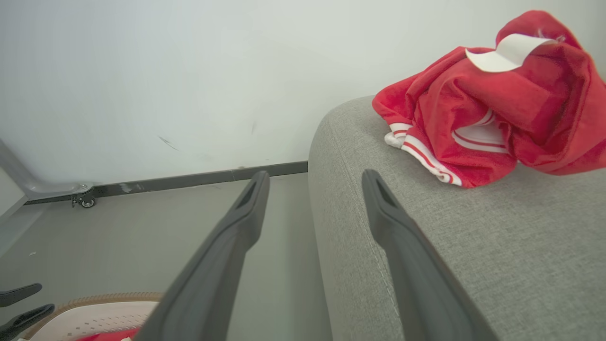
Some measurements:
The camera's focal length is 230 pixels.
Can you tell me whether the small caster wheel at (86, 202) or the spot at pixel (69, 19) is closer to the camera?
The spot at pixel (69, 19)
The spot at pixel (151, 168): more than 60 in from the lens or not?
No
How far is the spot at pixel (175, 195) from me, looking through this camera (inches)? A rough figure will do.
30 in
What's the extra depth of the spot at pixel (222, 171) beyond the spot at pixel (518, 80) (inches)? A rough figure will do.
25 in
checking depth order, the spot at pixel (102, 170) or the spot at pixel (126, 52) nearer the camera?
The spot at pixel (126, 52)
